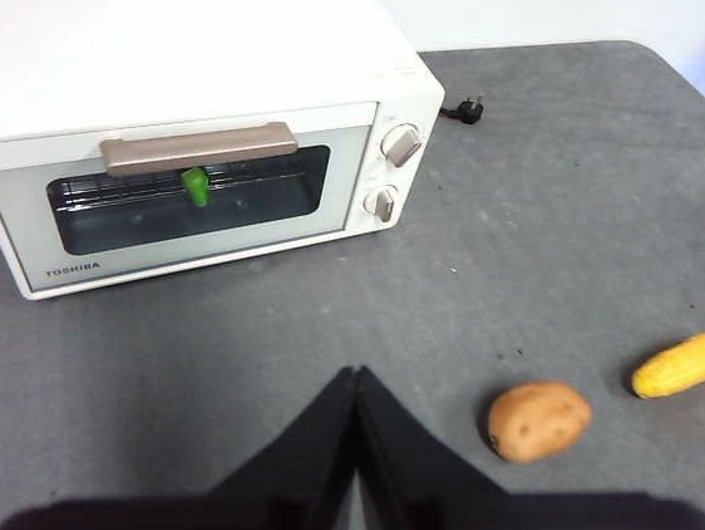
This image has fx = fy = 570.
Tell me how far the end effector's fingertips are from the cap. Approx. 38.9 cm
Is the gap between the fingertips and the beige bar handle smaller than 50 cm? Yes
